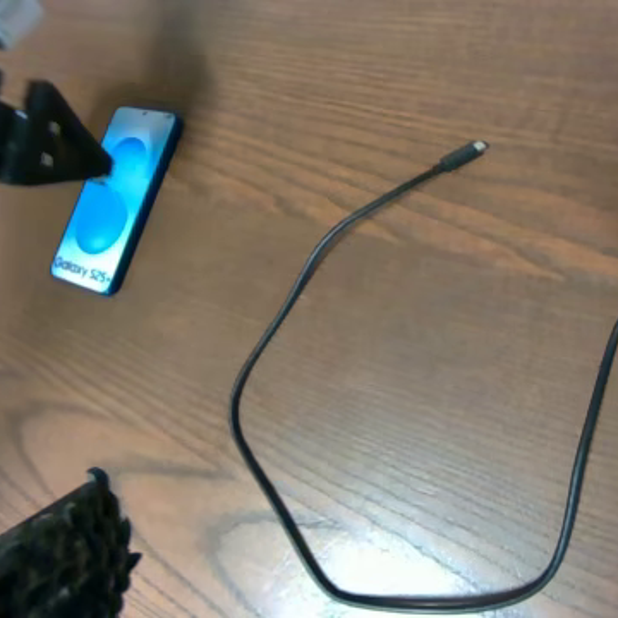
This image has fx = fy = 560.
[request] How much farther forward along the gripper's pointing direction is the phone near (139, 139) than the fingertips, in centimetres?
[reply] 39.2
[request] State whether the phone appears left or right of the gripper.
[reply] left
[request] Using the camera on my hand, how far up or down is the phone from where I point, in centimetres? Positive means up.
[reply] +0.7
